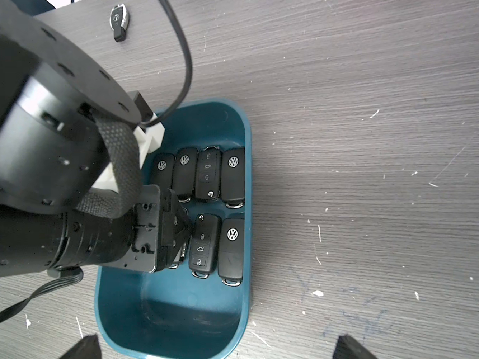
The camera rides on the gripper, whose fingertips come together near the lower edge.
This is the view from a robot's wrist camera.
Getting the TCP in line with the car key at (233,157) takes 7 millimetres to the right and 11 millimetres up.
